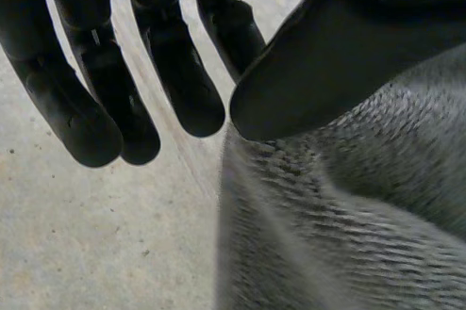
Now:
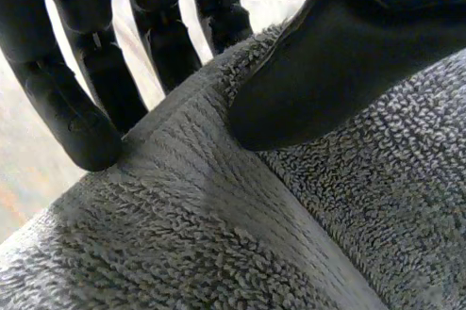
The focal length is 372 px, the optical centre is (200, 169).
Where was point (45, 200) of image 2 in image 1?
[31, 262]
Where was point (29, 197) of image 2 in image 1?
[15, 255]
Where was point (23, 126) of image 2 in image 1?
[33, 177]
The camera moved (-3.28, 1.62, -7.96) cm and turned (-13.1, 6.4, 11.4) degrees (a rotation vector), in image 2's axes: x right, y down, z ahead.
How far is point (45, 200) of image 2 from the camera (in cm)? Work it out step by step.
Match in image 1: (31, 262)
Lens distortion: small
With the camera's turn undone = (31, 262) rotated by (13.1, -6.4, -11.4) degrees = (1, 214)
Parallax in x = 1 - 45 = -44 px
Pixels from centre = 1 - 200 = -199 px
Depth = (focal length * move right - pixels from centre * move ahead) / parallax = (372 * (-3.28) - (-199) * (-7.96)) / (-44) = (-1220.16 - 1584.04) / (-44) = -2804.2 / (-44) = 63.7 cm
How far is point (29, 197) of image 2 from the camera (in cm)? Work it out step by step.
Match in image 1: (15, 255)
Lens distortion: small
With the camera's turn undone = (15, 255) rotated by (13.1, -6.4, -11.4) degrees = (-18, 211)
Parallax in x = -18 - 29 = -47 px
Pixels from centre = -18 - 200 = -218 px
Depth = (focal length * move right - pixels from centre * move ahead) / parallax = (372 * (-3.28) - (-218) * (-7.96)) / (-47) = (-1220.16 - 1735.28) / (-47) = -2955.44 / (-47) = 62.9 cm
